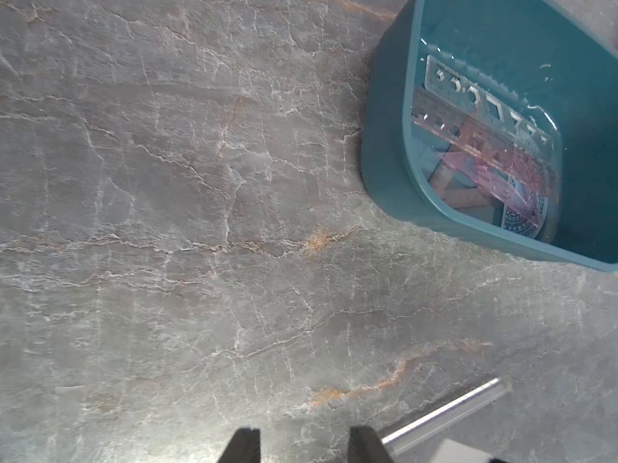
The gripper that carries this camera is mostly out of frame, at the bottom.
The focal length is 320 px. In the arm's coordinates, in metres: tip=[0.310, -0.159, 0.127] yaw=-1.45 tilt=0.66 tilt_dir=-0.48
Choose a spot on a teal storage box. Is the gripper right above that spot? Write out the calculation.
Teal storage box: pixel (488, 22)
Going straight down, the gripper lands at: (224, 360)
Offset right in the picture ≈ 0.181 m
Offset up in the picture ≈ 0.224 m
Picture right, in the arm's axes = (cos(yaw), sin(yaw)) = (cos(-1.45), sin(-1.45)) = (0.121, -0.993)
Picture up, in the arm's axes = (-sin(yaw), cos(yaw)) = (0.993, 0.121)
Move = offset right × picture right + offset up × picture up = 0.181 × (0.121, -0.993) + 0.224 × (0.993, 0.121) = (0.244, -0.153) m
Target = tip + move = (0.310, -0.159) + (0.244, -0.153) = (0.554, -0.312) m
Length of the move = √(0.244² + (-0.153)²) = 0.288 m
Lined up (within 0.02 m)? 0.288 ≥ 0.02, so no
